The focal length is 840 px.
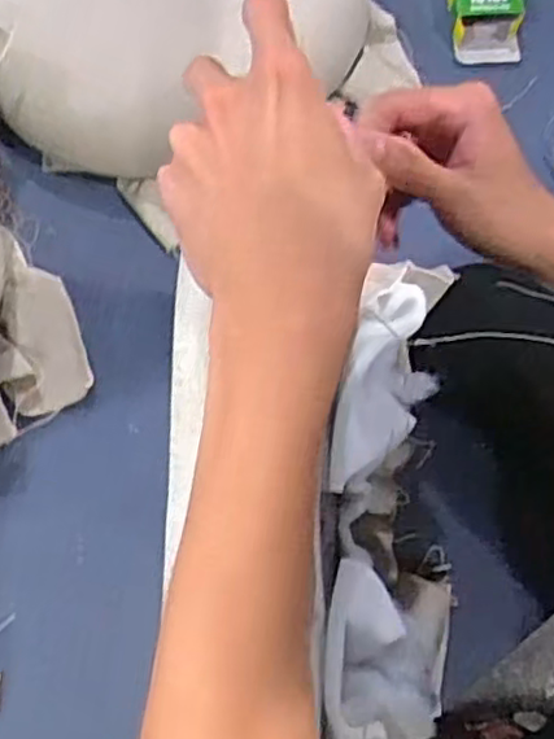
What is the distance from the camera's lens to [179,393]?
36.3cm

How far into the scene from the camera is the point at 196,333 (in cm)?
35.3

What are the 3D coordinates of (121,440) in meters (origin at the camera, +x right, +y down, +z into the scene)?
(-0.154, 0.070, 0.834)

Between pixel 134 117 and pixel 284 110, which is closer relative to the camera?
pixel 284 110

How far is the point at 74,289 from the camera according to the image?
2.864ft

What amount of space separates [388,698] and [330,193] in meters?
0.493

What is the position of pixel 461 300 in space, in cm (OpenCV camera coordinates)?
(15.5, -5.8, 70.7)

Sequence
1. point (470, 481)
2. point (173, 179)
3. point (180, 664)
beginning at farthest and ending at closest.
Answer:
1. point (470, 481)
2. point (173, 179)
3. point (180, 664)

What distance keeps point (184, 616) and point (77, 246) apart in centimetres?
66.5

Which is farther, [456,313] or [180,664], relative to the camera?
[456,313]

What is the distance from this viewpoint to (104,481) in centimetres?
82.6

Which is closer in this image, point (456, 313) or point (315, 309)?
point (315, 309)

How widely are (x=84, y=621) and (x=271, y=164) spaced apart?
610mm

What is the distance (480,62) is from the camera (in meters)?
0.922

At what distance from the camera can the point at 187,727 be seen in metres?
0.284

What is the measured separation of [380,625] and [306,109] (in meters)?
0.484

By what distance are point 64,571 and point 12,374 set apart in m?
0.198

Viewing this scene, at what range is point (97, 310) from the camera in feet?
2.837

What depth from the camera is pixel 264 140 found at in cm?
30.7

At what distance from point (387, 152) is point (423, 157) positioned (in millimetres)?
20

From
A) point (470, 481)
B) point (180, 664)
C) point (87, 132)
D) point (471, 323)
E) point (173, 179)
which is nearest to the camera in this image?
point (180, 664)

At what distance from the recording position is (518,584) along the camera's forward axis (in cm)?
79.7

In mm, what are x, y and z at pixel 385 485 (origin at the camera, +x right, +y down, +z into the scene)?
(100, 106, 770)
